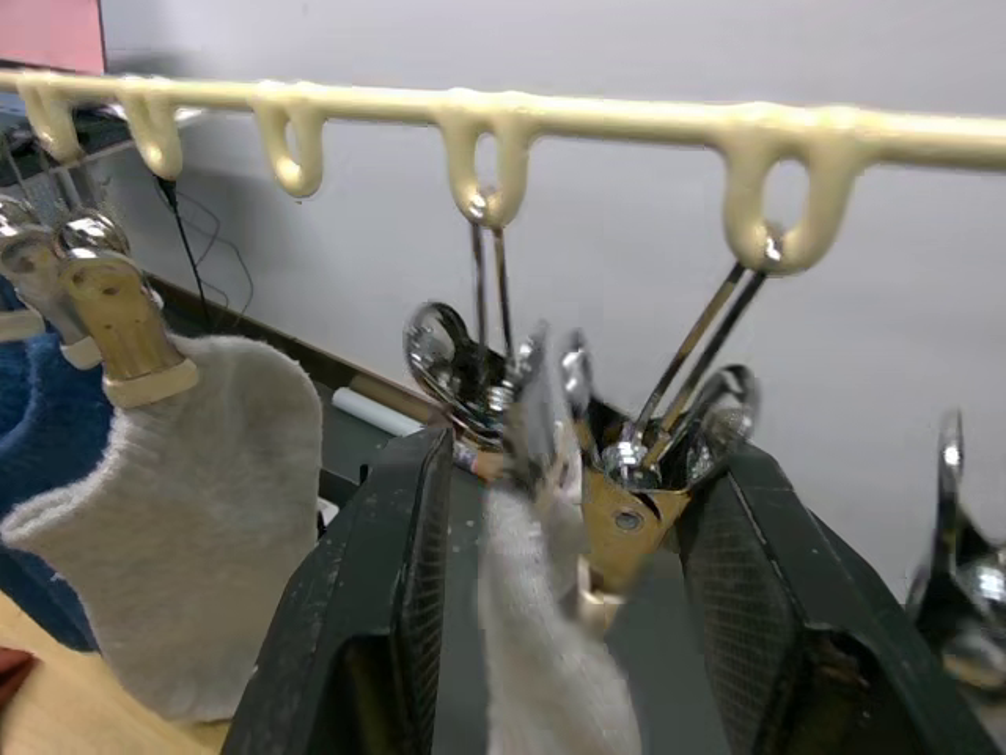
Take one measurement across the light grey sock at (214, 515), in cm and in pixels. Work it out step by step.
True size: about 9.8 cm
Opposite edges: (97, 639), (320, 406)
Apparent size = sqrt((320 - 97)^2 + (639 - 406)^2) = 323 px
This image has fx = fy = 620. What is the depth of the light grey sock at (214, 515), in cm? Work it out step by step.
Depth = focal length * true size / apparent size = 620 * 9.8 / 323 = 18.8 cm
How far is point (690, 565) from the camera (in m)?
0.088
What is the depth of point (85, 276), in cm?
14.1
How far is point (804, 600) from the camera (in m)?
0.063
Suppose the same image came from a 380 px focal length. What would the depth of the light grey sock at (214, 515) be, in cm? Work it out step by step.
Depth = focal length * true size / apparent size = 380 * 9.8 / 323 = 11.5 cm
